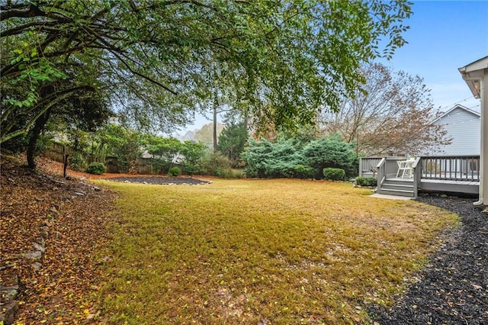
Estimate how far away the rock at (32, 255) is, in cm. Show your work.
Edges: (23, 256), (42, 254)
Actual size ≈ 20.5 cm
Size in the image = √((42 − 23)² + (256 − 254)²) = 19 px
Focal length ≈ 220 px
Distance from the camera = focal length × actual size / size in the image = 220 × 20.5 / 19 = 237.4 cm
